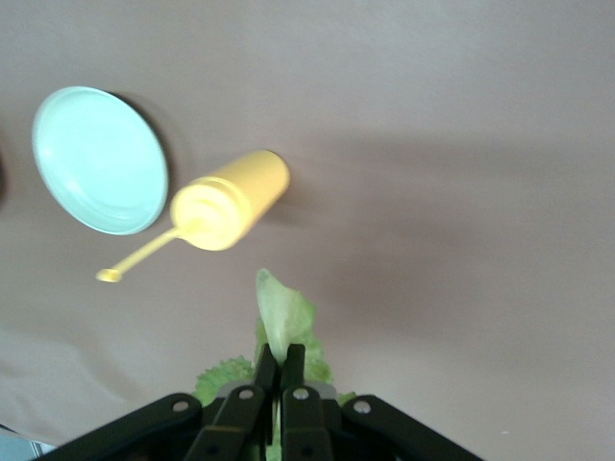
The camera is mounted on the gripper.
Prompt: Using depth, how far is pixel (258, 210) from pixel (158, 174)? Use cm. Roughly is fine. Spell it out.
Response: Twenty centimetres.

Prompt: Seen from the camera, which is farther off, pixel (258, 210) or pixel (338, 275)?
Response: Pixel (338, 275).

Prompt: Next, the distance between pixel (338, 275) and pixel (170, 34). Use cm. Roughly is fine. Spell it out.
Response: Thirty-six centimetres.

